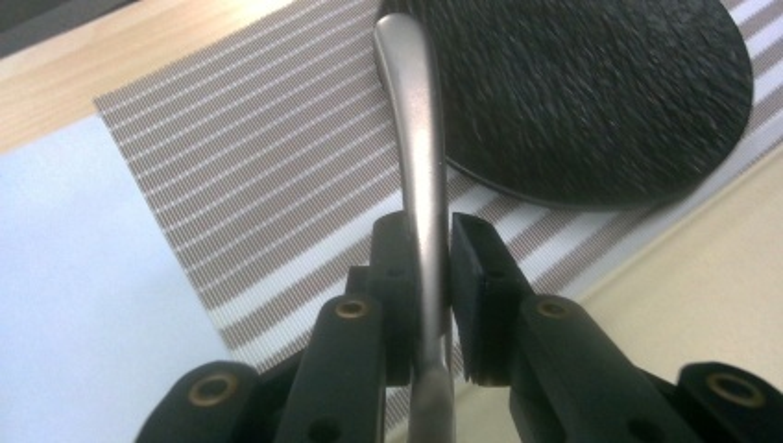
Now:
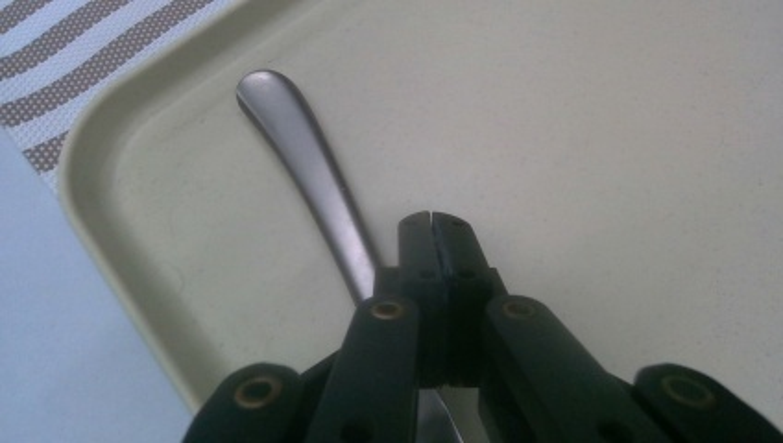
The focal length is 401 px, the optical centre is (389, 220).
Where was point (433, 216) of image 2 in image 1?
on the gripper
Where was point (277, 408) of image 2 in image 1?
on the gripper
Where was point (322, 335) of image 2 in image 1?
out of view
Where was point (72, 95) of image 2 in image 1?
hidden
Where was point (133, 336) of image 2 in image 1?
out of view
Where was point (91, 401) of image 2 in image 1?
out of view
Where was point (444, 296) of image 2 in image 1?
on the gripper
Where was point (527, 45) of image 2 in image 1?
hidden
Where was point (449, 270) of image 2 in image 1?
on the gripper
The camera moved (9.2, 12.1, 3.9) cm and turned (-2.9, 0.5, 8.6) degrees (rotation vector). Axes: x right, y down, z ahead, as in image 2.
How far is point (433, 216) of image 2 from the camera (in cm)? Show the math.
Match in image 1: it moves with the camera, so can't triangulate
Estimated depth ≈ 9.8 cm
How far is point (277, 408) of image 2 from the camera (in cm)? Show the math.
Match in image 1: it moves with the camera, so can't triangulate
Estimated depth ≈ 5.2 cm
